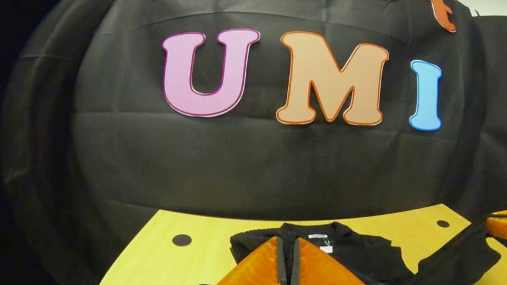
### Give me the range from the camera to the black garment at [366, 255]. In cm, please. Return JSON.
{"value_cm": 32.8}

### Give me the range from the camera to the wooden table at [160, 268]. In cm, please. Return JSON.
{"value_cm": 30.5}

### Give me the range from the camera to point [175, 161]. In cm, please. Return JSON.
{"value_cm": 58.1}

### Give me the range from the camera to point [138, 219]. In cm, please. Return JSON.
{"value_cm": 61.5}

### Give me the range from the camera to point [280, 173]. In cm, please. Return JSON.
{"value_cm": 56.6}

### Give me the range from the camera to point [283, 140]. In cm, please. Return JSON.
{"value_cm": 54.5}

